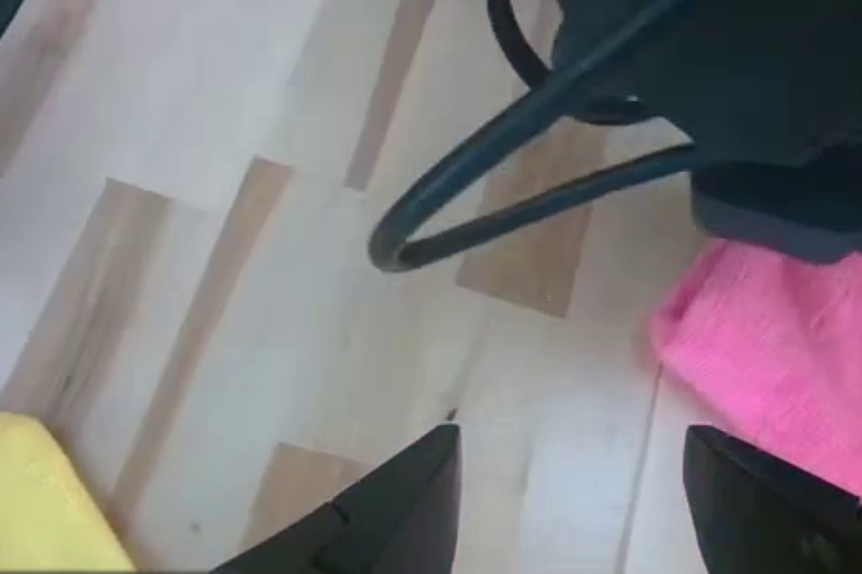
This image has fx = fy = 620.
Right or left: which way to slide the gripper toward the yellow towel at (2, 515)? left
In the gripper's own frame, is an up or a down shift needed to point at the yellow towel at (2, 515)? down
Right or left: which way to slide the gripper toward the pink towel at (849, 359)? right
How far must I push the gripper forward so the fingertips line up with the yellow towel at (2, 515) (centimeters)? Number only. 6.0
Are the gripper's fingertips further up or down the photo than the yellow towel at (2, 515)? Up
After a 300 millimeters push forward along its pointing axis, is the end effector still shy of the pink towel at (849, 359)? Nope
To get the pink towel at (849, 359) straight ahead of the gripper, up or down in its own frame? down
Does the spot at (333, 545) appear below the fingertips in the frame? Yep
